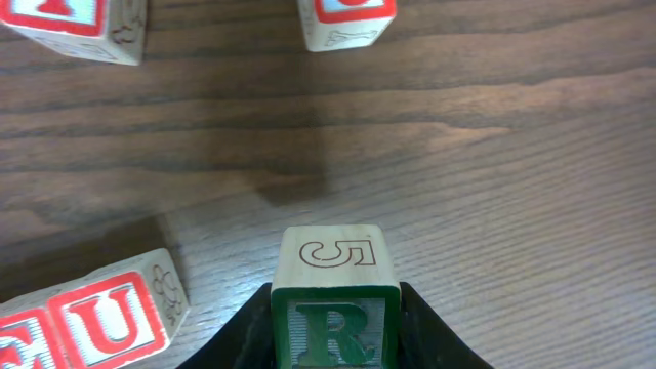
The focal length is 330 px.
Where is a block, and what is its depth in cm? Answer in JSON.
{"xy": [335, 290], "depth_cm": 7.6}
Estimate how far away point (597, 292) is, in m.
0.18
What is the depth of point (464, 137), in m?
0.16
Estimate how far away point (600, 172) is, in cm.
17.6
